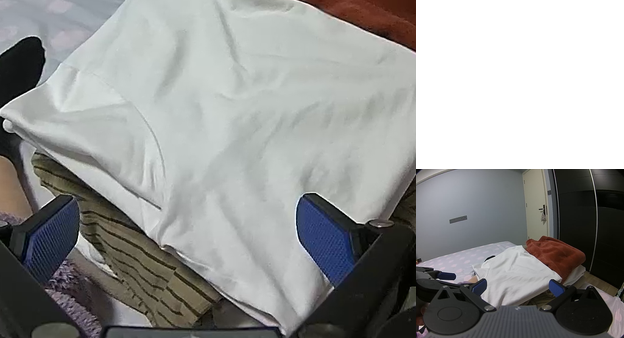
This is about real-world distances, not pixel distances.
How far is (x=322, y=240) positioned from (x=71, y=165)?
0.720 feet

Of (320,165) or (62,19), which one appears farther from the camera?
(62,19)

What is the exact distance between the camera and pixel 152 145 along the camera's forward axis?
0.29 m

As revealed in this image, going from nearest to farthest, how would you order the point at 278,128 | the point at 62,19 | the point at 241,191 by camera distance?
the point at 241,191
the point at 278,128
the point at 62,19

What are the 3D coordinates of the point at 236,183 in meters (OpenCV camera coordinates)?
(0.018, 0.009, 0.277)

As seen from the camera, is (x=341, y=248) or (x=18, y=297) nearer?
(x=18, y=297)

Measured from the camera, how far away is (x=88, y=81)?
352 mm

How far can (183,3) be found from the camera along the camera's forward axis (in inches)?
16.52

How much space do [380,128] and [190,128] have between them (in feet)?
0.48

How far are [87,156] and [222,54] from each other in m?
0.15

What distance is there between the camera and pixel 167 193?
0.875 feet

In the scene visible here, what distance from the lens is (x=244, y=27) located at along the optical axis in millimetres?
398

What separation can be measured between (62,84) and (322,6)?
26.6 cm

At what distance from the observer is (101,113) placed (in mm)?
319

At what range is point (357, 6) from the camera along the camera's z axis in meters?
0.41

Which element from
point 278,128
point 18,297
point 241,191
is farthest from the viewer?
point 278,128

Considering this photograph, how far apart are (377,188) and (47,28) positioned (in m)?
0.73

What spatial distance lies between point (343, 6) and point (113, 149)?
277 mm

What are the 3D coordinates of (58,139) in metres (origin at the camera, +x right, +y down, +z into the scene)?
(-0.104, -0.019, 0.302)

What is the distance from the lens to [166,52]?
1.211 ft

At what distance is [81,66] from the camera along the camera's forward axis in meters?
0.37

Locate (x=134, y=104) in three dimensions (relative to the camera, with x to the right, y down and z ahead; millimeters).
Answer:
(-54, -47, 325)

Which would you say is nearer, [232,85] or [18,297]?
[18,297]
